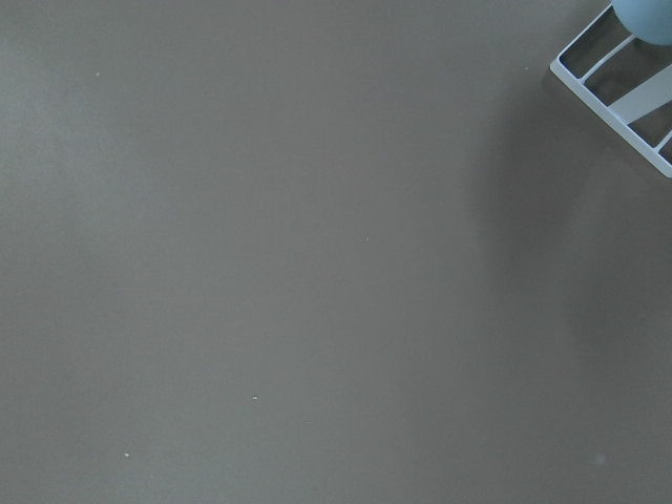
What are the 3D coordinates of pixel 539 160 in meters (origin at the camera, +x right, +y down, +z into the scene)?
(0.159, -0.074, 0.383)

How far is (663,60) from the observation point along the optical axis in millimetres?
394

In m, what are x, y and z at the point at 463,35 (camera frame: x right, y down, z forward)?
(0.102, -0.176, 0.391)

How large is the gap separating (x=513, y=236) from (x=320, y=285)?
0.508 feet

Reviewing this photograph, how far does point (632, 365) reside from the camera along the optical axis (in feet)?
1.215

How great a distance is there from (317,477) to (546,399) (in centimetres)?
18.4

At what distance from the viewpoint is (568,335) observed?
37.4 centimetres

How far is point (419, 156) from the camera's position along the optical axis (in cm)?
38.6

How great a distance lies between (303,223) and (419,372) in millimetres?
146

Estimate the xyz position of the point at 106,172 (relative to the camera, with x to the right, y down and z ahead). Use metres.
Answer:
(-0.185, -0.066, 0.393)

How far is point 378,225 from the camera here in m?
0.383

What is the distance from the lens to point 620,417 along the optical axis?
368 mm

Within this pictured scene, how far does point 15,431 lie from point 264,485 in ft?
0.662

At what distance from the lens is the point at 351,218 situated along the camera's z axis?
0.384m

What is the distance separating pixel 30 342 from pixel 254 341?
17.9 cm

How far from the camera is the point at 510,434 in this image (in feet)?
1.213

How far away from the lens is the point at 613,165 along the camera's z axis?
0.381m

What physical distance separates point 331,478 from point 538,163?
0.956 feet
